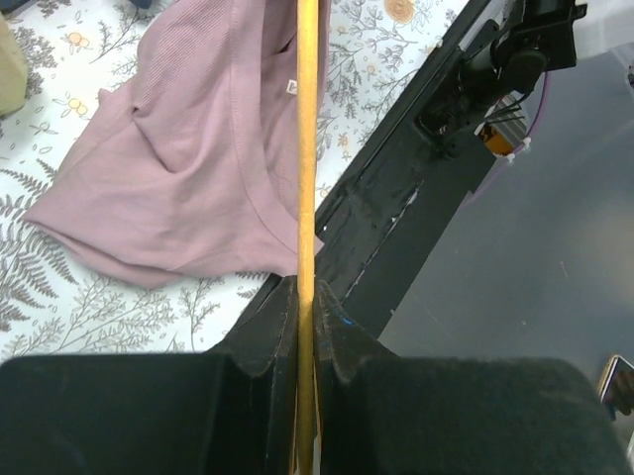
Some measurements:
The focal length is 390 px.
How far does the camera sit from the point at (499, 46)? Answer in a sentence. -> Measured from the camera, the point at (499, 46) is 15.3 inches away.
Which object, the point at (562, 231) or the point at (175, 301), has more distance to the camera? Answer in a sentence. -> Ranking the point at (562, 231) and the point at (175, 301) by depth, the farther comes out as the point at (562, 231).
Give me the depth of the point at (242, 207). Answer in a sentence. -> The point at (242, 207) lies at roughly 13.2 inches from the camera.
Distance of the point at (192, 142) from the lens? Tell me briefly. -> The point at (192, 142) is at a depth of 12.6 inches.
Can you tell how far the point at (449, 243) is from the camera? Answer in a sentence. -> In camera coordinates, the point at (449, 243) has a depth of 17.8 inches.
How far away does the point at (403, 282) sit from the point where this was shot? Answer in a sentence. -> The point at (403, 282) has a depth from the camera of 16.8 inches.
